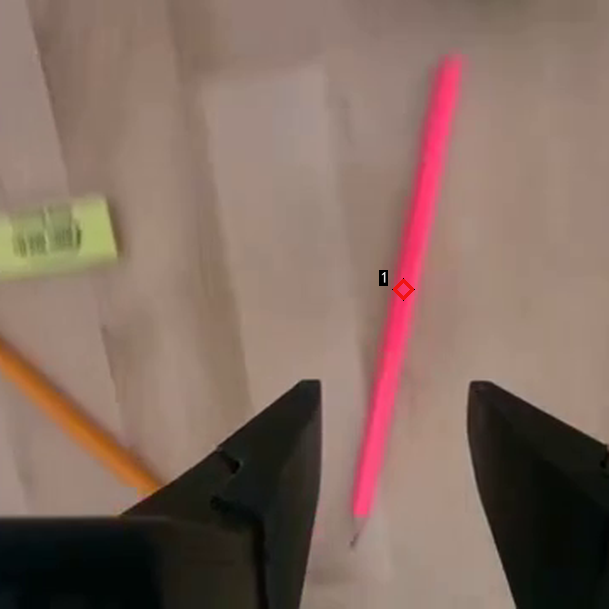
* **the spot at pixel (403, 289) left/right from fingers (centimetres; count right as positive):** 0.8
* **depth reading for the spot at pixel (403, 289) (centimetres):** 18.8
